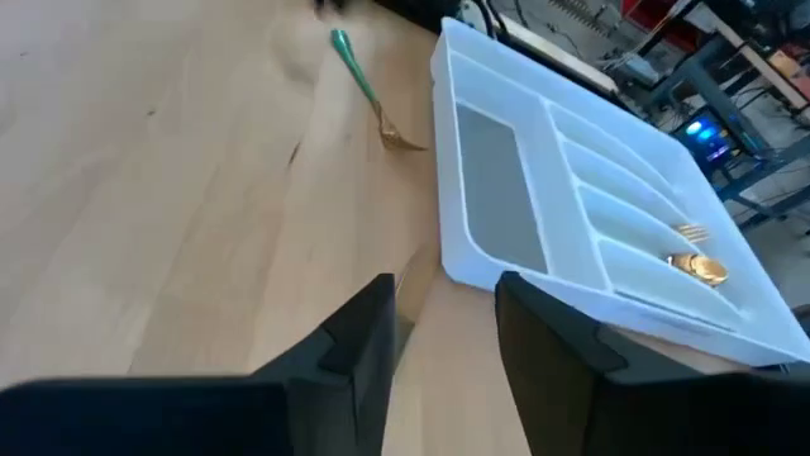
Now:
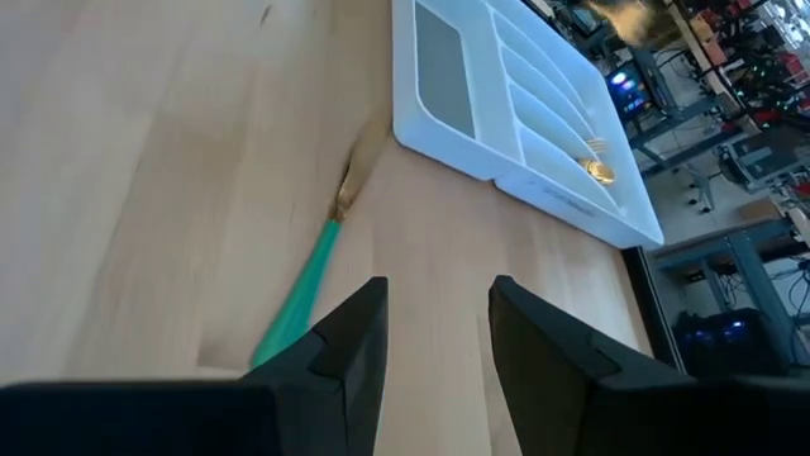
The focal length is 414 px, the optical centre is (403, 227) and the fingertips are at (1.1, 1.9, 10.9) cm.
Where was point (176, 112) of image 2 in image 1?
[178, 292]
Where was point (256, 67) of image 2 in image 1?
[282, 215]
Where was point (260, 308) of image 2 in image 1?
out of view
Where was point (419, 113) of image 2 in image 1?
[474, 254]
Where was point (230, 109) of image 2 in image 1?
[247, 272]
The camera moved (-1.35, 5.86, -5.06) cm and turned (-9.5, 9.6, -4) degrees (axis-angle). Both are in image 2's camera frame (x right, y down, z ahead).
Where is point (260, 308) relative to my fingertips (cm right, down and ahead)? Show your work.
Match in image 1: out of view, so can't triangulate
Depth: about 22.0 cm
Right of the camera = (x - centre x) * depth / focal length = (260 - 403) * 22.0 / 414 = -7.6 cm
Down from the camera = (y - centre y) * depth / focal length = (308 - 227) * 22.0 / 414 = 4.3 cm
Offset = (right, down, depth) - fingertips = (-7.6, 4.3, 22.0) - (1.1, 1.9, 10.9) = (-8.7, 2.4, 11.1) cm
Between the fingers? no
